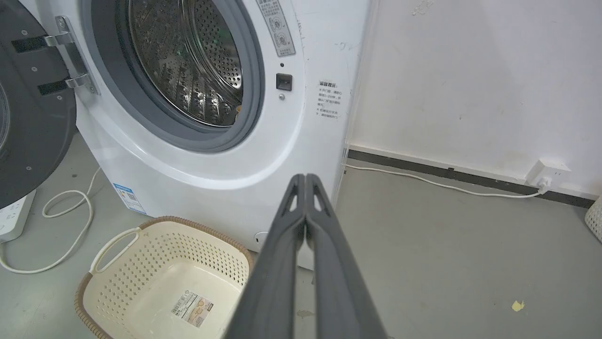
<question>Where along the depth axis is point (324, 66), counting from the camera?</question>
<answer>about 29 centimetres</answer>
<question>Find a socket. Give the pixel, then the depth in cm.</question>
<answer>(547, 172), 75 centimetres</answer>
